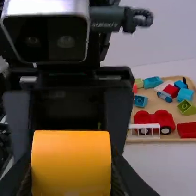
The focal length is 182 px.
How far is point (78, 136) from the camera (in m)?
0.079
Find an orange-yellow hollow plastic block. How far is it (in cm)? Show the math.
Pixel: (71, 163)
Edges: (30, 163), (111, 163)
Apparent span = 111 − 30 = 81 px
Physical span ≈ 3.1 cm
Depth = focal length × physical span / apparent span = 182 × 3.1 / 81 = 7.0 cm
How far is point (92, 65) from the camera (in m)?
0.139
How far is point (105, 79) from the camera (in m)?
0.138
